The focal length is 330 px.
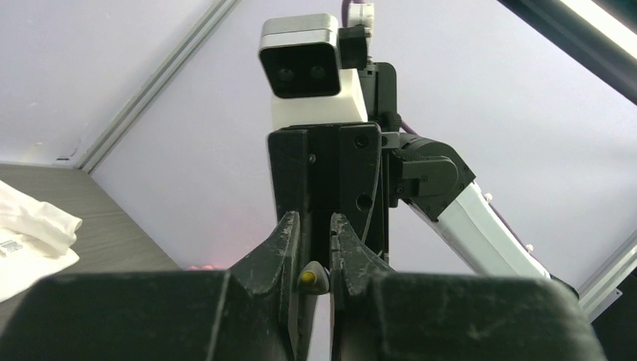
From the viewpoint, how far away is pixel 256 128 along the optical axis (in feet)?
2.48

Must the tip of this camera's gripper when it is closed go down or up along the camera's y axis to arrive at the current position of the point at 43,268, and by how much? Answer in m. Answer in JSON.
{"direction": "down", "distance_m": 0.104}

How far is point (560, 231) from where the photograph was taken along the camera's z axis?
2.257 ft

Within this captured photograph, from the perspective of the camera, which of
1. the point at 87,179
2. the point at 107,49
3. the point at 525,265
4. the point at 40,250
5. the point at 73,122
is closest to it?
the point at 525,265

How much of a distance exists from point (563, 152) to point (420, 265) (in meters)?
0.39

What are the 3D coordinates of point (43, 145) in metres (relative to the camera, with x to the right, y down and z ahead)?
(-0.560, -0.075, 0.654)

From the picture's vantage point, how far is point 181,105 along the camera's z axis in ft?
2.53

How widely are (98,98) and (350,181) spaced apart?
28.49 inches

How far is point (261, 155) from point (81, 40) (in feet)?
1.27

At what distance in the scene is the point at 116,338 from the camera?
3.0 centimetres

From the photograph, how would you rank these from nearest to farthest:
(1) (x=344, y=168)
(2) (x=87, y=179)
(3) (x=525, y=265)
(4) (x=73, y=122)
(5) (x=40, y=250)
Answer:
(1) (x=344, y=168) → (3) (x=525, y=265) → (5) (x=40, y=250) → (4) (x=73, y=122) → (2) (x=87, y=179)

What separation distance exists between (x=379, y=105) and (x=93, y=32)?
57.9 centimetres

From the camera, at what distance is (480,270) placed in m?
0.34

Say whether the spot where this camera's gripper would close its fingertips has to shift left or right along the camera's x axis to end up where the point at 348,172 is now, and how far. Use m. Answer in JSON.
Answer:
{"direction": "right", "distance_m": 0.019}

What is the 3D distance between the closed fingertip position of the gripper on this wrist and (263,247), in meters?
0.05

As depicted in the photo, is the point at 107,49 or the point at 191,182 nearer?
the point at 107,49

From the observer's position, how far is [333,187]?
0.18 metres

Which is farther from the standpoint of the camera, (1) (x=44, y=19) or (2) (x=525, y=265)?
(1) (x=44, y=19)

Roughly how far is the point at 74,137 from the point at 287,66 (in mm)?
740

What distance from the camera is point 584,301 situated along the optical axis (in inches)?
26.38

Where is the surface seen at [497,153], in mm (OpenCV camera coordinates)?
(391, -63, 702)

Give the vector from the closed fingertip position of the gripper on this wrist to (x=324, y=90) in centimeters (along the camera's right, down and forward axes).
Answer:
(0.6, -7.1, 3.8)

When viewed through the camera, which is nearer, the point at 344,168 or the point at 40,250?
the point at 344,168

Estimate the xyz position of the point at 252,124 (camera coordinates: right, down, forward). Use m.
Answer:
(-0.154, -0.135, 0.757)

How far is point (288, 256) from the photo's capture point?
0.10 m

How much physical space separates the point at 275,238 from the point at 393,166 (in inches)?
6.92

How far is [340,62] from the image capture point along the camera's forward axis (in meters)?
0.18
